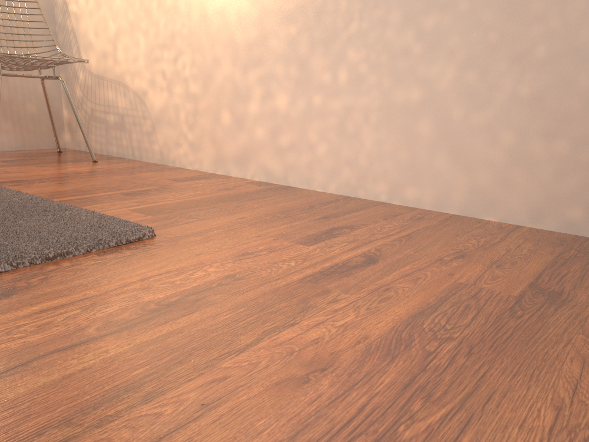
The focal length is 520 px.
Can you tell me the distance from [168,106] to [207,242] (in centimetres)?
143

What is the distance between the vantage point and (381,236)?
4.73 ft

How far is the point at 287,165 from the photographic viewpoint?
2179 mm

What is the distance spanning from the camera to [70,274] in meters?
1.01

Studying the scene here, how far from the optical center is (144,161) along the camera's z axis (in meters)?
2.71

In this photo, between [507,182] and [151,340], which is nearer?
[151,340]

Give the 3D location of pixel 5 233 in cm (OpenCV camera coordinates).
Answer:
(-67, 3, 120)

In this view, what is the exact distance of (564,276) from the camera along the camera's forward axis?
117 centimetres

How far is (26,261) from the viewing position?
1.05 metres

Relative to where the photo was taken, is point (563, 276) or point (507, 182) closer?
point (563, 276)

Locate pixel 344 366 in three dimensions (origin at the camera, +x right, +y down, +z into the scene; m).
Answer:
(0.07, 0.20, 0.71)

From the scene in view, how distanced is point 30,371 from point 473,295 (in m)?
0.79

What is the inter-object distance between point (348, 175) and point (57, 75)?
6.33 ft

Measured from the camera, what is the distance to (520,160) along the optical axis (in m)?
1.65

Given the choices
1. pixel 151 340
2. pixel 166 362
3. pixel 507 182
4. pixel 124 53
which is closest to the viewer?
pixel 166 362

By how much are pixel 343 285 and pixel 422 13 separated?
1130 millimetres

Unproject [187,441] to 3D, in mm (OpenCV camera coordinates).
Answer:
(-114, 234, 533)

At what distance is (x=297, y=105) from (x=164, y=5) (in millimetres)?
858

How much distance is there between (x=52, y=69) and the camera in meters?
2.97

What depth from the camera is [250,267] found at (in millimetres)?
1119

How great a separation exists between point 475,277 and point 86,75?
2.47 meters

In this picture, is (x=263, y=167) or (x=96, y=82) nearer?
(x=263, y=167)

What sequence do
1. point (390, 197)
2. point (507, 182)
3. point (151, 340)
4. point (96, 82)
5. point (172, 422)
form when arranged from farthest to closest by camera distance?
point (96, 82) > point (390, 197) > point (507, 182) > point (151, 340) > point (172, 422)
